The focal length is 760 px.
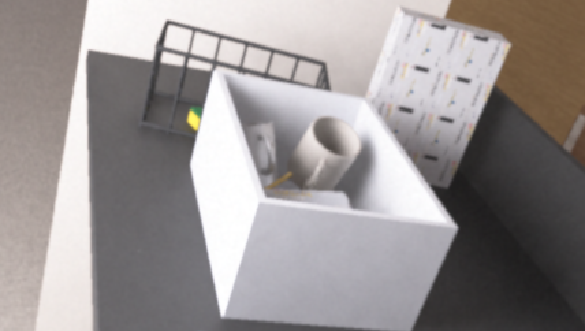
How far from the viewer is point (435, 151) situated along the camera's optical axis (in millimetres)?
1417

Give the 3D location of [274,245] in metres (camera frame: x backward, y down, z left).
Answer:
(-0.893, 0.094, 0.022)

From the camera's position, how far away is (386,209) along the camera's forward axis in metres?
1.111

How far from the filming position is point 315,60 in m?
1.421

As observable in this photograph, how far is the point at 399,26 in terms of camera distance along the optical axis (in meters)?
1.302

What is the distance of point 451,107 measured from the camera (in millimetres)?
1377

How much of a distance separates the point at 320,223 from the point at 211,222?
0.222 meters

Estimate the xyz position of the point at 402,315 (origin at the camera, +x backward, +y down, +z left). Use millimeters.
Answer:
(-995, 197, -145)

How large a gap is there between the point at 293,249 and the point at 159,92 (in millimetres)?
643

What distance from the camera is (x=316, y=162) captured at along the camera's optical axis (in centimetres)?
112.4

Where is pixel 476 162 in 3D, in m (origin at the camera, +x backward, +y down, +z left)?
(-1.499, -0.007, -0.363)

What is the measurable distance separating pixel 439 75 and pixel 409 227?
19.58 inches

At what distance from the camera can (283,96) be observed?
1214 millimetres

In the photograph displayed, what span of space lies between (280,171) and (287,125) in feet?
0.286

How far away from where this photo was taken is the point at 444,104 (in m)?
1.374

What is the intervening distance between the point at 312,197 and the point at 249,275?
0.483 feet

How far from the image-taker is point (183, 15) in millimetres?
1592
